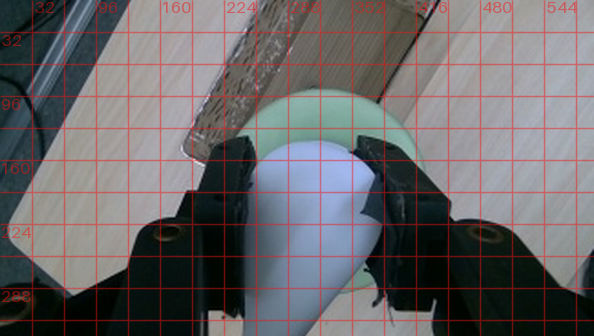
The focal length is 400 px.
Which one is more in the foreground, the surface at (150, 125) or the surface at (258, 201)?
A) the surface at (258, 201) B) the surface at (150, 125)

A)

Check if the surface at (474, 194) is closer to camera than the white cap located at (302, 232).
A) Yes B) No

B)

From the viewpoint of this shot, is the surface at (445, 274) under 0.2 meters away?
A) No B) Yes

B)

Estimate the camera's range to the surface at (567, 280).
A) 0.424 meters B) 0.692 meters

A)

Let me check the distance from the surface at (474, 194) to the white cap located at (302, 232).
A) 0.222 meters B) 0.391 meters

B)

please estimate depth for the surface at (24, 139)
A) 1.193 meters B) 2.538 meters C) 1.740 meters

A)

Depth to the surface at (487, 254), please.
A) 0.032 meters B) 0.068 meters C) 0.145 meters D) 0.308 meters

B)

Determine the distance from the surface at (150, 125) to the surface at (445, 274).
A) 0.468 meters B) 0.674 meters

A)

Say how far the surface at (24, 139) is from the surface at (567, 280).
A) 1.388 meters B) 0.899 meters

A)

